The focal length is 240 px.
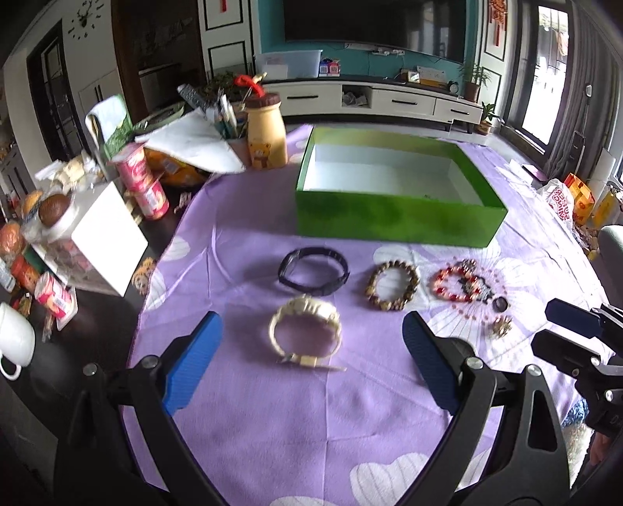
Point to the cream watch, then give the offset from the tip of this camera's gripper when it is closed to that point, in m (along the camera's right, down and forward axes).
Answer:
(306, 335), offset (-0.005, 0.050, 0.088)

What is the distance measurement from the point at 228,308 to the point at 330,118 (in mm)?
1903

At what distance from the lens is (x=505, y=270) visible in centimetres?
25.6

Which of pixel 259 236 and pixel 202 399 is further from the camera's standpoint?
pixel 259 236

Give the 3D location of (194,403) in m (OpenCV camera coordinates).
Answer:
(-0.108, 0.145, 0.167)

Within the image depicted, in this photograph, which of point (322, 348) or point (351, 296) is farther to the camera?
point (351, 296)

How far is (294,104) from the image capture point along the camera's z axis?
160.4cm

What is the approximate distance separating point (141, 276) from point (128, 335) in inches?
3.41

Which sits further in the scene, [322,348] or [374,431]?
[322,348]

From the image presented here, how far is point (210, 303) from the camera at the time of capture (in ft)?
0.790

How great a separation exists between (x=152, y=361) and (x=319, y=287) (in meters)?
0.181

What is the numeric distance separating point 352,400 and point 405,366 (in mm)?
59

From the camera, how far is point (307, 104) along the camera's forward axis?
1.620 meters

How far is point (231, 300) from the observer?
9.57 inches

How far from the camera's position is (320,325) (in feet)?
0.737

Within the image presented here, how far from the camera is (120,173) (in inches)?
10.59

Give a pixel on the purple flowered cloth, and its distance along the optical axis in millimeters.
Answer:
(241, 420), 161 millimeters

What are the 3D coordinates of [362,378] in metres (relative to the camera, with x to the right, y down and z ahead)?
(0.045, 0.118, 0.188)

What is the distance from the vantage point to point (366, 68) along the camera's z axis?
1638 mm
